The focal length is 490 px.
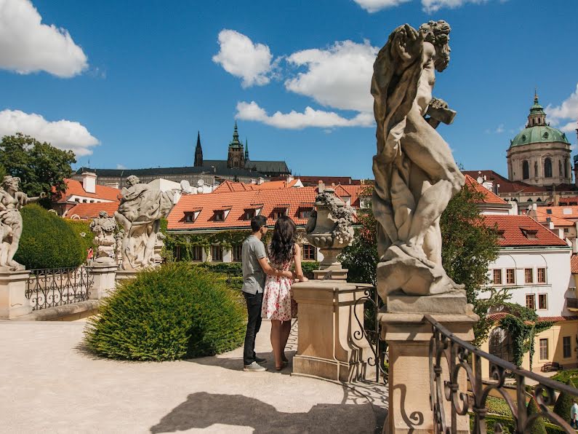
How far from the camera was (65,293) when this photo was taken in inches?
649

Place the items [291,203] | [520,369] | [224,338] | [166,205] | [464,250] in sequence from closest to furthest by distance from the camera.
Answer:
[520,369]
[224,338]
[166,205]
[464,250]
[291,203]

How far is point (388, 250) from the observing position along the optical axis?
136 inches

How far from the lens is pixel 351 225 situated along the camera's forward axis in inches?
334

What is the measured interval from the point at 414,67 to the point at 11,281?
1027cm

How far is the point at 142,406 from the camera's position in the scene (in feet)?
15.3

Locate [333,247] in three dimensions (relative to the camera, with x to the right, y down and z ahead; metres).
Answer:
(0.68, 0.47, 7.39)

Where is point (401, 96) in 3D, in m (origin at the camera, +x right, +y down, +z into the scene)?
(0.81, -0.86, 3.46)

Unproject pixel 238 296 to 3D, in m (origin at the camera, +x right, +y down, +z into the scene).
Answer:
(-0.89, 1.40, 8.60)

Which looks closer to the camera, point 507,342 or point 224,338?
point 224,338

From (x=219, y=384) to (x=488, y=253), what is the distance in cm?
2522

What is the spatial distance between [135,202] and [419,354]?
948 centimetres

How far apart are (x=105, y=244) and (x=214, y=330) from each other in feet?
29.6

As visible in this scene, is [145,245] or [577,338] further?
[577,338]

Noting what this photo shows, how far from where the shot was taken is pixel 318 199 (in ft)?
30.1

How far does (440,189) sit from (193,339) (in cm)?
450

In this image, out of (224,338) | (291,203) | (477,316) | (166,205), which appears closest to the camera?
(477,316)

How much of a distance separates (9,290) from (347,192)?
40.0 meters

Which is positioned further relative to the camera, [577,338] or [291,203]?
[291,203]

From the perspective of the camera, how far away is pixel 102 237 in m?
14.8

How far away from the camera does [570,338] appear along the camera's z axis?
1420 inches

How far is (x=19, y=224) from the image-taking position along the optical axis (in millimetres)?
10900

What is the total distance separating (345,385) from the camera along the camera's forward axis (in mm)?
5230
